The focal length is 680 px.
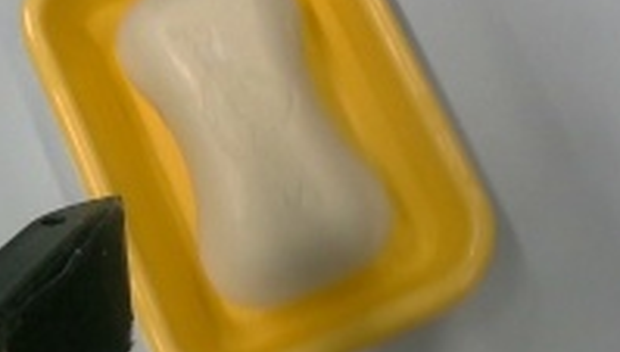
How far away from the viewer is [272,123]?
0.554 feet

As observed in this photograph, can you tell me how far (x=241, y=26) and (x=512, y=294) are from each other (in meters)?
0.11

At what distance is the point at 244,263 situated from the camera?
167 mm

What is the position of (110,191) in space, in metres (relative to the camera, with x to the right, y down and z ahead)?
(-0.051, 0.004, 0.174)

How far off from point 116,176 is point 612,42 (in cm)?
15.9

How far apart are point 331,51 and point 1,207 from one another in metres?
0.11

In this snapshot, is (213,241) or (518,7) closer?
(213,241)

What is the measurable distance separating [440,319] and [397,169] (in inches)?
1.86

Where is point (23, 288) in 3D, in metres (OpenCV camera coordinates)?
(-0.026, 0.010, 0.062)

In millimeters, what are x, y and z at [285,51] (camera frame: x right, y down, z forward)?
(-6, -32, 175)

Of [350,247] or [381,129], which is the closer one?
[350,247]

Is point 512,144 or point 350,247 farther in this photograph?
point 512,144

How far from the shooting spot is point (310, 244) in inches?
6.50

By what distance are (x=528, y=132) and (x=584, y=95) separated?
0.02 m

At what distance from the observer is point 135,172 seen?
0.19m

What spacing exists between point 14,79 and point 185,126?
0.254 feet

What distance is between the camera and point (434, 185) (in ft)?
0.59

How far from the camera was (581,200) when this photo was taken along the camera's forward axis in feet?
0.68

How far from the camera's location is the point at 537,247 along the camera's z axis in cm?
20.5

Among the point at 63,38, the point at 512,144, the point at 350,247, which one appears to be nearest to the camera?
the point at 350,247

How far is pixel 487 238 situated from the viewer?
16.9cm

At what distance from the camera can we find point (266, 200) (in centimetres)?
16.6

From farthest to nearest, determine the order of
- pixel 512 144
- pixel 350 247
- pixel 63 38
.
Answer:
1. pixel 512 144
2. pixel 63 38
3. pixel 350 247
